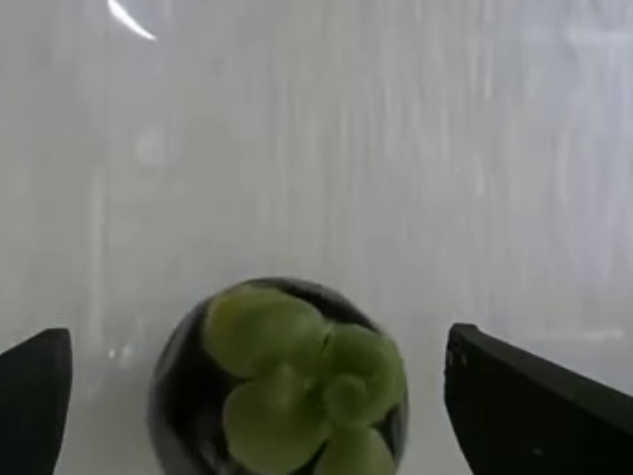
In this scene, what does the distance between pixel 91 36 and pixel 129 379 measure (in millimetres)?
113

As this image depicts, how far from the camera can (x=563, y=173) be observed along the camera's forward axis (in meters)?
0.219

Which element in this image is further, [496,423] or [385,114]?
[385,114]

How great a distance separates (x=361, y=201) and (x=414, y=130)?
32 millimetres

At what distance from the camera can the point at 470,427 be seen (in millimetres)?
102

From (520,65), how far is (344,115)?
0.068 meters

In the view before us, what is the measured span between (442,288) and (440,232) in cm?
1.8

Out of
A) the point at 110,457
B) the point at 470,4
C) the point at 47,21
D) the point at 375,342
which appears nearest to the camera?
the point at 375,342

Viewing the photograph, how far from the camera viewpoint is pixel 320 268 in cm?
19.0

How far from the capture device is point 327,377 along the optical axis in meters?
0.117

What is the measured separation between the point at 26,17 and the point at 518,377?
7.23 inches

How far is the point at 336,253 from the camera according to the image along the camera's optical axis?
193 mm

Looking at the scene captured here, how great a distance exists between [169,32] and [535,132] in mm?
128

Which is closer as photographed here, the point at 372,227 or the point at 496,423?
the point at 496,423

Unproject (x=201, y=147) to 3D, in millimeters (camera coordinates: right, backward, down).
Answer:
(-37, -192, -29)

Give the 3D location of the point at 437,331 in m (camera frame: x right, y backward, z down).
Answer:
(0.036, -0.193, 0.029)

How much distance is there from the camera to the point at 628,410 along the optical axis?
80 mm

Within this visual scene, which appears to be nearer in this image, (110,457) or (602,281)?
(110,457)

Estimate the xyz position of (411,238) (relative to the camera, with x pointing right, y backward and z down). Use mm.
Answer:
(29, -200, 0)

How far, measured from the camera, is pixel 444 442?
18.4cm

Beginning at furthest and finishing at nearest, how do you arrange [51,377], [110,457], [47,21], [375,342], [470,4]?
[470,4] → [47,21] → [110,457] → [375,342] → [51,377]

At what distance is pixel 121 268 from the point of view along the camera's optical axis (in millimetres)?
175

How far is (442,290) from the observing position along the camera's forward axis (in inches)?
7.78
